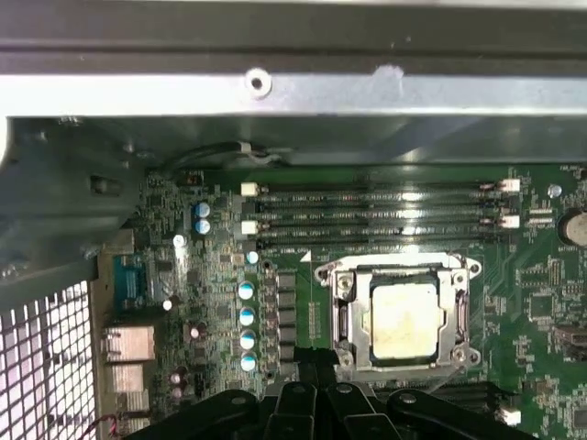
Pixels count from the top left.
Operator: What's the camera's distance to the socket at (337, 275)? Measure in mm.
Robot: approx. 214 millimeters
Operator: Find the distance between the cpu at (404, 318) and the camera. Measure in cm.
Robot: approx. 21.4 centimeters
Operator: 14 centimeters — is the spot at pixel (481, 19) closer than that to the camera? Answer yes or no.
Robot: yes
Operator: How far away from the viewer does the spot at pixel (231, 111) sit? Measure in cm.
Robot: approx. 6.2 centimeters
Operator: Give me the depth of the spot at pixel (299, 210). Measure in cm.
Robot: approx. 21.3 centimeters
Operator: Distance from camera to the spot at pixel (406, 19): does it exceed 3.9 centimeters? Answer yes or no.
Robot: yes
